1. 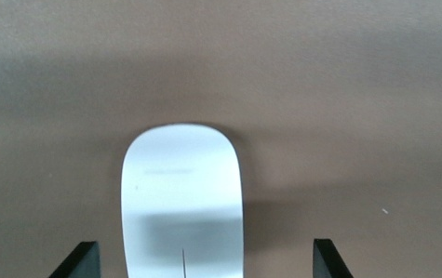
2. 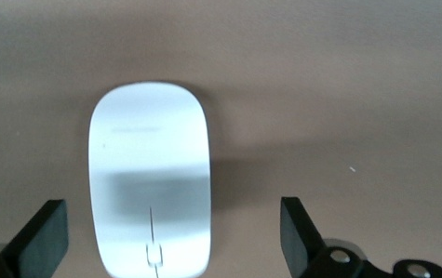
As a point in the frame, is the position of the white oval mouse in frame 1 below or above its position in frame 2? below
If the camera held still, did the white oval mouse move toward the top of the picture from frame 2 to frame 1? no
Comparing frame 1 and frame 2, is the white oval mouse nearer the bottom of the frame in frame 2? no
